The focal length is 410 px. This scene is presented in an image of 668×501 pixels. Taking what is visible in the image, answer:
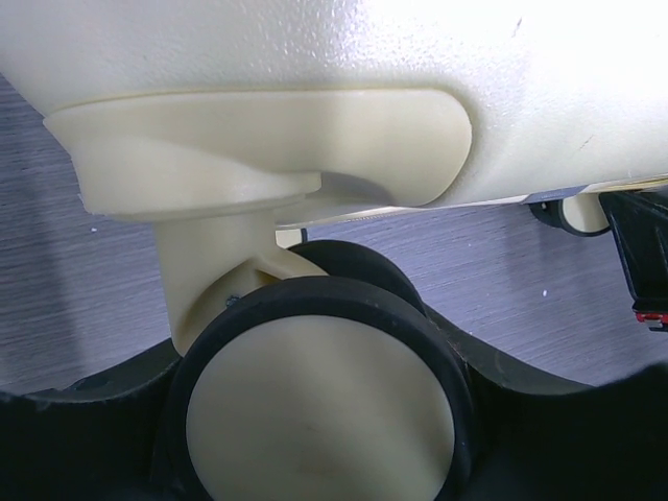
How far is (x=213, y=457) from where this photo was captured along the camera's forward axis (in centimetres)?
7.4

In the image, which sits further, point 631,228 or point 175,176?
point 631,228

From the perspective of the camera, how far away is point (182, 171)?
79 millimetres

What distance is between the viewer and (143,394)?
0.200 ft

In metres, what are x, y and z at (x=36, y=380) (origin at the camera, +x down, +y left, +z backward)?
(0.082, 0.191, -0.259)

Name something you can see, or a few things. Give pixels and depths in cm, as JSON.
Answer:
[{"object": "black-rimmed wheel", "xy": [318, 411], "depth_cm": 7.4}]

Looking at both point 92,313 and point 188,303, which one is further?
point 92,313

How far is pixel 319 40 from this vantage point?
0.07m

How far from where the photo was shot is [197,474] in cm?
7.4

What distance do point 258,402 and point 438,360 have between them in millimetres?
34

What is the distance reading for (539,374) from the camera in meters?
0.08

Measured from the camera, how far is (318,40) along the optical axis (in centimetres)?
6.9

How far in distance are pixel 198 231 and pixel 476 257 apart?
287mm

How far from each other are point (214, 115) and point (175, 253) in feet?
0.12

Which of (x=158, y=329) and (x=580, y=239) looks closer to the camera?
(x=158, y=329)

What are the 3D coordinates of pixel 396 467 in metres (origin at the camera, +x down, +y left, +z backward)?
(0.040, -0.011, -0.076)

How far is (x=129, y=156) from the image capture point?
0.248 ft
